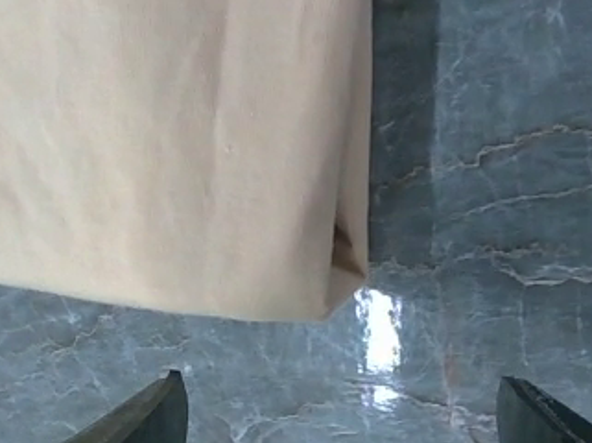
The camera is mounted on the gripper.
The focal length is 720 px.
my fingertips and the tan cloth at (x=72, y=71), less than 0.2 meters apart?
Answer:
Yep
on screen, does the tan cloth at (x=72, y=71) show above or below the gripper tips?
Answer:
Above
